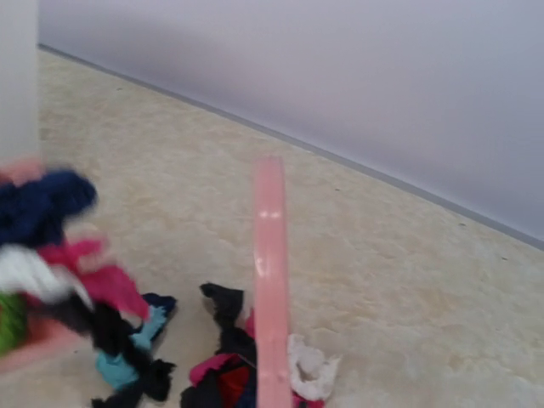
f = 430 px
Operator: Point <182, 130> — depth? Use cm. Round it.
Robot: 62 cm.
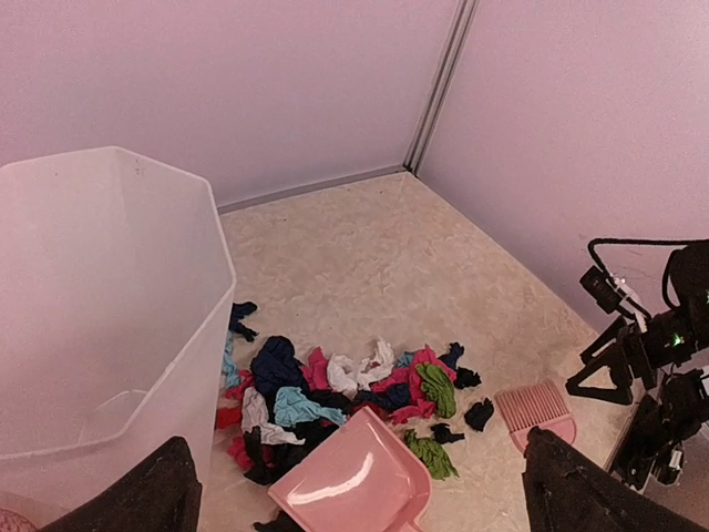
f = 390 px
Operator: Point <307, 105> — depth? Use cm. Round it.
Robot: 66 cm.
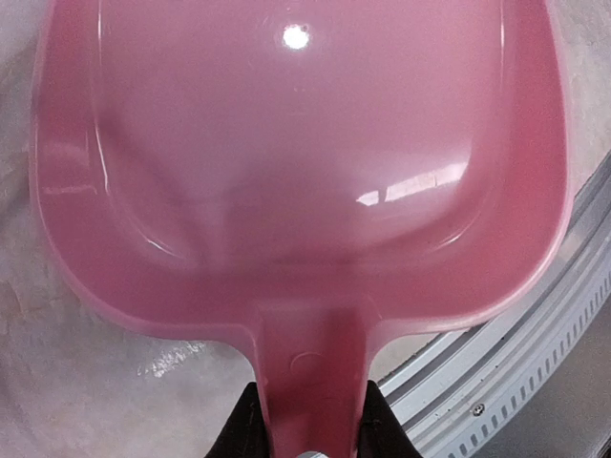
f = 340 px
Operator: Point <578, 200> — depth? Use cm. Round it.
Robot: 21 cm.
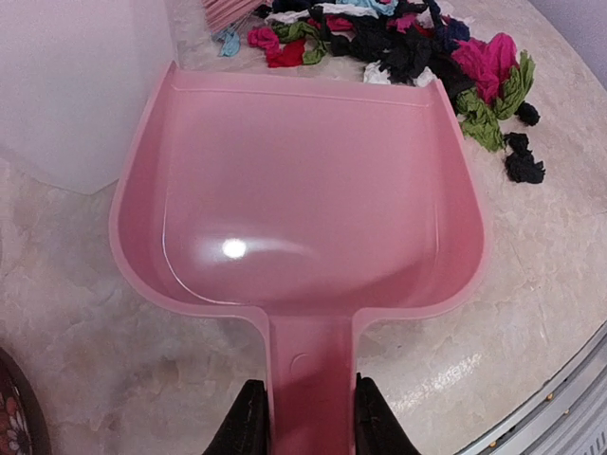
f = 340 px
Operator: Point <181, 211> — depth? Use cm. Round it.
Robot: 13 cm.
